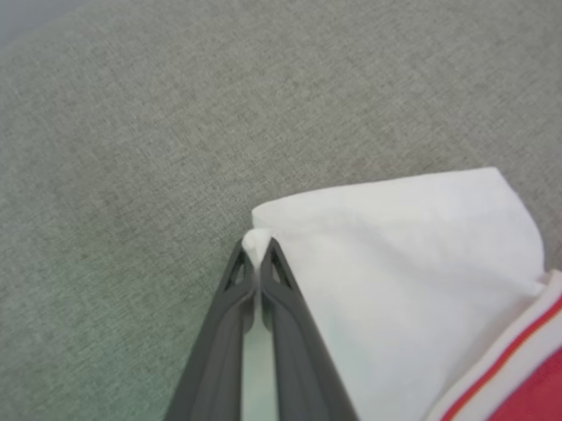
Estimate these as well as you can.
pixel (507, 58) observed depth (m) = 0.145
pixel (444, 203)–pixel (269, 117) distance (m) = 0.075
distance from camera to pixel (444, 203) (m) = 0.115
